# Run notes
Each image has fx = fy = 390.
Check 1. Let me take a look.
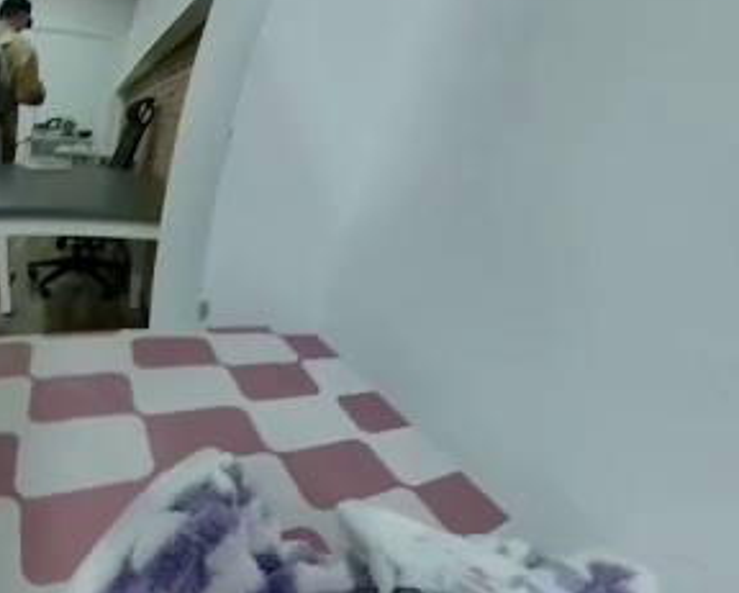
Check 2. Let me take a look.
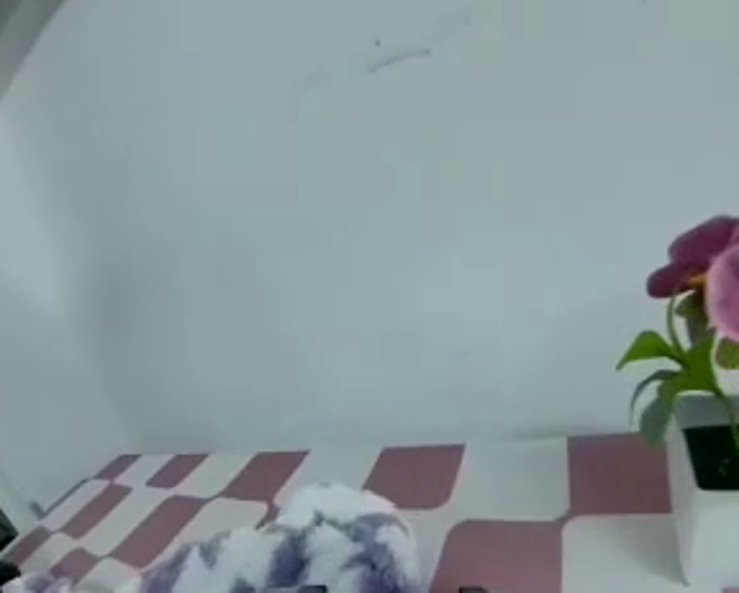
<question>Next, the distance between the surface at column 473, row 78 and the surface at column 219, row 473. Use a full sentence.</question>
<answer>Between the surface at column 473, row 78 and the surface at column 219, row 473, the distance is 39.1 centimeters.</answer>
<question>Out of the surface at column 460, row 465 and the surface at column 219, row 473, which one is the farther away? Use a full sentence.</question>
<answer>Comparing how far the surface at column 460, row 465 and the surface at column 219, row 473 are from the camera, the farther is the surface at column 219, row 473.</answer>
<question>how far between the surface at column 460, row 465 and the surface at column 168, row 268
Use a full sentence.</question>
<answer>The vector from the surface at column 460, row 465 to the surface at column 168, row 268 has a length of 35.9 centimeters.</answer>
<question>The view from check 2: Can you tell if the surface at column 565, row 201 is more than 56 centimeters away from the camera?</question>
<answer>No</answer>
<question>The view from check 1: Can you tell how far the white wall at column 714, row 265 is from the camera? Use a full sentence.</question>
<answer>The distance from the camera to the white wall at column 714, row 265 is 24.0 centimeters.</answer>
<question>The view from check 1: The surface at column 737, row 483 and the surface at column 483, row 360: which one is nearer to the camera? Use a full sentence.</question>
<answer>Comparing the surface at column 737, row 483 with the surface at column 483, row 360, the nearer to the camera is the surface at column 737, row 483.</answer>
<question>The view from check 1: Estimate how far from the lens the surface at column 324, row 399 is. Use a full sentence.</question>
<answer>The distance from the camera to the surface at column 324, row 399 is 37.5 centimeters.</answer>
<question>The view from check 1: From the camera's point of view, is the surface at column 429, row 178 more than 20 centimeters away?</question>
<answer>Yes</answer>
